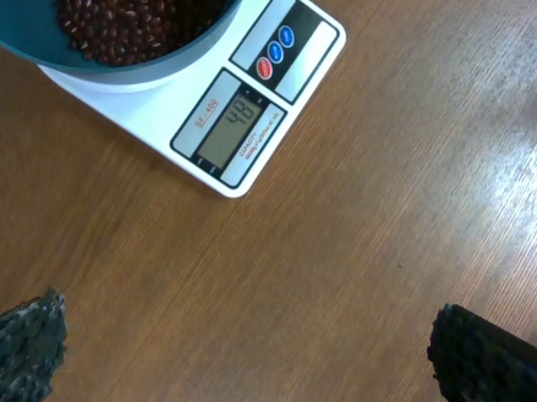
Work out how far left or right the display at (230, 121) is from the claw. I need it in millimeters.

I'd say 17 mm left.

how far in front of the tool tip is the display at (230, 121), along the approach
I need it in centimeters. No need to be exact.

The display at (230, 121): 20 cm.

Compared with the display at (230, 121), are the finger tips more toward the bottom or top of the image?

The finger tips are closer to the bottom edge than the display at (230, 121).

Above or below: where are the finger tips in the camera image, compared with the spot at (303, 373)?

The finger tips appear above the spot at (303, 373) in the camera image.

